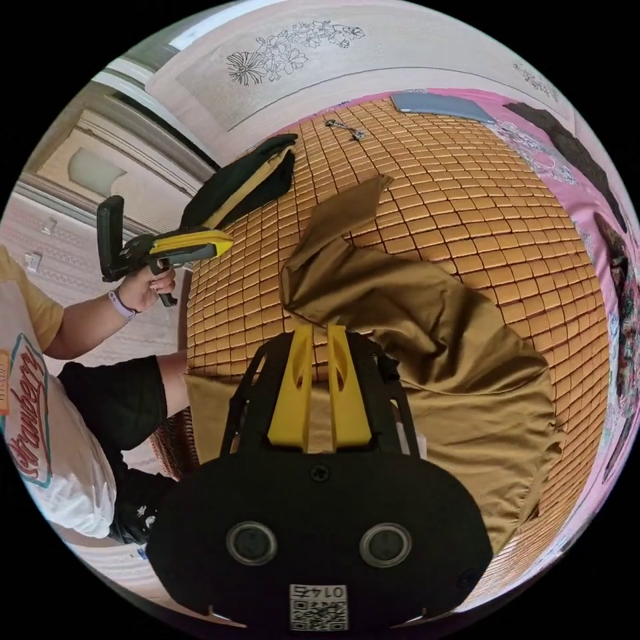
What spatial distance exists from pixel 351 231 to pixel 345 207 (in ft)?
0.153

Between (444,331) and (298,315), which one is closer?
(444,331)

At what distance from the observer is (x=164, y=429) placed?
1.102ft

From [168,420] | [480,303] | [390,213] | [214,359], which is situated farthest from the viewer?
[168,420]

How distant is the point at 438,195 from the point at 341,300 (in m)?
0.205

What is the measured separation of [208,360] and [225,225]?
0.269 meters

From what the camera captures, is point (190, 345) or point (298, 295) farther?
point (190, 345)

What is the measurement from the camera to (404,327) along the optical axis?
7.09 inches

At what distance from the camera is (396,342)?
0.181m

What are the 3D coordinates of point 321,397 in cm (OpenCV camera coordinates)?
(0.1, 7.6, 19.7)

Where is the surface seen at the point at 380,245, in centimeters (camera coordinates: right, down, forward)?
(7.2, -9.8, 20.7)

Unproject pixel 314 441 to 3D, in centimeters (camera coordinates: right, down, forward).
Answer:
(-0.7, 13.0, 18.9)

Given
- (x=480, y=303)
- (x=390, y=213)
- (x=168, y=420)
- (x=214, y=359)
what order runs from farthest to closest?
(x=168, y=420), (x=214, y=359), (x=390, y=213), (x=480, y=303)

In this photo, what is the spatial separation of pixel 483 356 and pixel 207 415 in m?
0.385

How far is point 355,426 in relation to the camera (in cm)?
6.2

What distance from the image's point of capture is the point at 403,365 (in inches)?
6.82

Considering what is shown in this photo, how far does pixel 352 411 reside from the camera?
0.067m

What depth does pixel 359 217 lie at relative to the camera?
0.731 feet

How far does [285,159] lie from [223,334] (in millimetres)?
338

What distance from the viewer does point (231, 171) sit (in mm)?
264

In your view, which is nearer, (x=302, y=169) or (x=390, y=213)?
(x=390, y=213)

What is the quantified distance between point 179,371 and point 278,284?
0.334 metres

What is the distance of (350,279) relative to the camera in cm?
21.2
